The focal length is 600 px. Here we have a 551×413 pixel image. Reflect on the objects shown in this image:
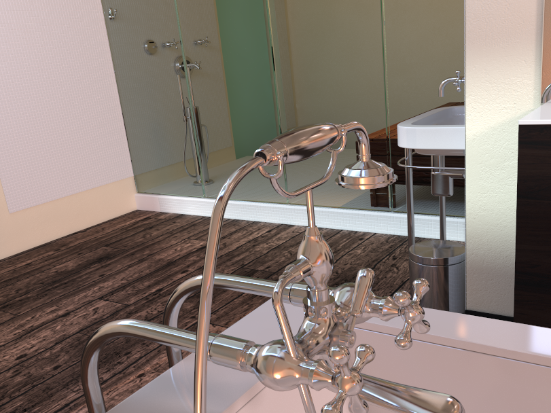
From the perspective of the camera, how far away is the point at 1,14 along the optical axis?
11.6 ft

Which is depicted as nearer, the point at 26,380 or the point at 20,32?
the point at 26,380

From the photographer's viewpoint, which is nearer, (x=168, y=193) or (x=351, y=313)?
(x=351, y=313)

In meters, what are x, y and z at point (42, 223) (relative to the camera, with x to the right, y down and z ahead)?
(-1.52, 0.11, 3.87)

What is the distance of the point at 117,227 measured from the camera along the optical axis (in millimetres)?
4128

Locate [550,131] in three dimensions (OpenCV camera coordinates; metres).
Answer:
(0.70, -0.19, 1.55)

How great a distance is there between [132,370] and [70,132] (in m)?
2.28

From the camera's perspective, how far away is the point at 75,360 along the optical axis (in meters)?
2.31

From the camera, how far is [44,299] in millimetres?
2949

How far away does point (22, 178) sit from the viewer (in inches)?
146

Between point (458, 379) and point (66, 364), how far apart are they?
178 cm

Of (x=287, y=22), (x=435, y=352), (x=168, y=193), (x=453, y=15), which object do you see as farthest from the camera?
(x=168, y=193)

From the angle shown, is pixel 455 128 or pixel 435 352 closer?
pixel 435 352

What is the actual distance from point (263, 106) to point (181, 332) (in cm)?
314

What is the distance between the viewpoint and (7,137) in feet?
11.9

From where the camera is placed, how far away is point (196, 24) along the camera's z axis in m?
3.79

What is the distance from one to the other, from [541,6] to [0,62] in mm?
2994

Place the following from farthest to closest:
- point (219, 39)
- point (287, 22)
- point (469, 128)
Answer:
point (219, 39)
point (287, 22)
point (469, 128)

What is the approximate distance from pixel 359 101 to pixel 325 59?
31cm

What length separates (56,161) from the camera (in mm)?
3924

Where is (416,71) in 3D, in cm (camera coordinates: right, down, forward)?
(72, -69, 313)

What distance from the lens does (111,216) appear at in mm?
4365

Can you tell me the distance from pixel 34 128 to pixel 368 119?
6.82 ft
